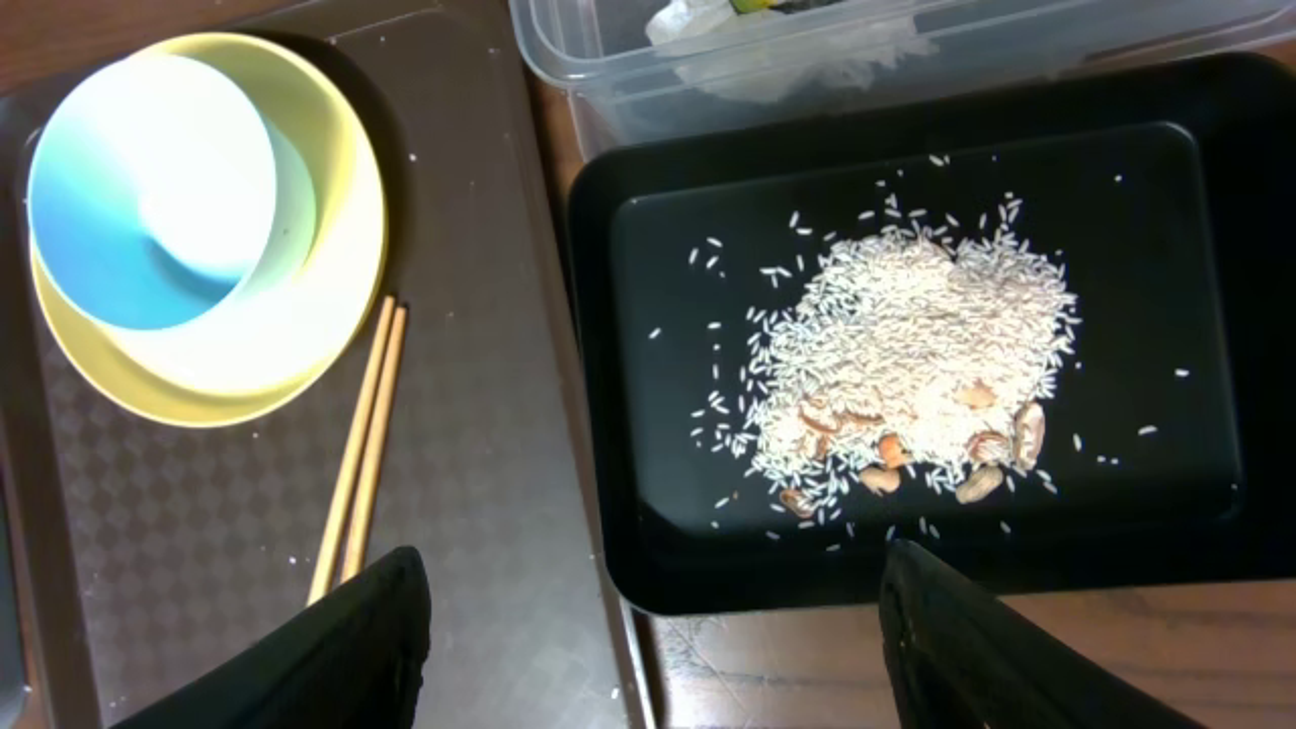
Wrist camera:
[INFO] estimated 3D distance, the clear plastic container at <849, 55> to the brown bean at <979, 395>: 147mm
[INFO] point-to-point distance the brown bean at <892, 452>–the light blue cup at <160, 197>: 371mm
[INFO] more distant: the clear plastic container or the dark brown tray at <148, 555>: the dark brown tray
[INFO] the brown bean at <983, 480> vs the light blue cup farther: the light blue cup
